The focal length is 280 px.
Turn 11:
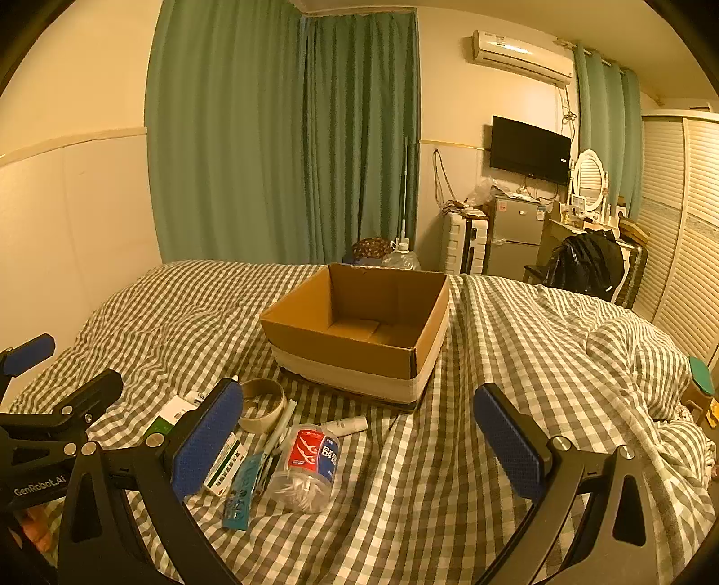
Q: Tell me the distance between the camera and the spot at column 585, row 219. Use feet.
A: 5.3 feet
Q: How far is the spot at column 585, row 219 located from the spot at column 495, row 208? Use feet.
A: 3.0 feet
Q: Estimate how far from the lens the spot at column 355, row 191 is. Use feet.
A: 7.3 feet
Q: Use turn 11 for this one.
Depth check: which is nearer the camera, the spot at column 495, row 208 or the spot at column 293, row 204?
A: the spot at column 495, row 208
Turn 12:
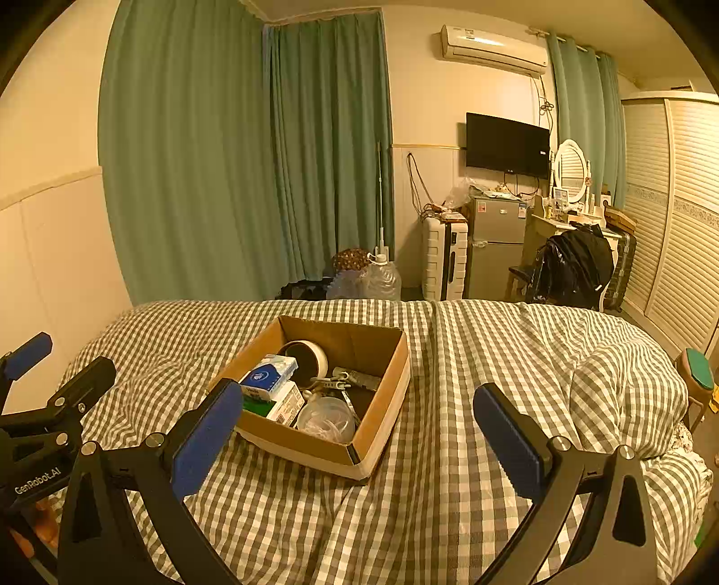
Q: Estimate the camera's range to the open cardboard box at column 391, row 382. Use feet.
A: 1.0 feet
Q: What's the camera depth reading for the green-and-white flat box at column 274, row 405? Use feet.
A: 1.1 feet
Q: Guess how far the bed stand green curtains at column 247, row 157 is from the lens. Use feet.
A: 5.1 feet
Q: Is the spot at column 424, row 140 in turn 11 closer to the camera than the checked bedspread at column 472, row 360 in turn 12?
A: no
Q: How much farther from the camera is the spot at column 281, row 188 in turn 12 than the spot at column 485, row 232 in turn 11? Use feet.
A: 1.3 feet
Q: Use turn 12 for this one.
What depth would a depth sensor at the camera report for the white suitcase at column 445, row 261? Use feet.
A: 5.8 feet
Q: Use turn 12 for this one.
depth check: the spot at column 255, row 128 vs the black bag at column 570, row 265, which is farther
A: the spot at column 255, row 128
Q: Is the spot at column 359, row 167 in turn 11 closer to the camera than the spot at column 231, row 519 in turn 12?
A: no
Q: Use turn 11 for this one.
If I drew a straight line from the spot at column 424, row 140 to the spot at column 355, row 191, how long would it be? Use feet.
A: 2.4 feet
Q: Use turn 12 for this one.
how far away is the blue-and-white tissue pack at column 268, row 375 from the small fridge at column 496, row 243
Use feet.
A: 5.9 feet
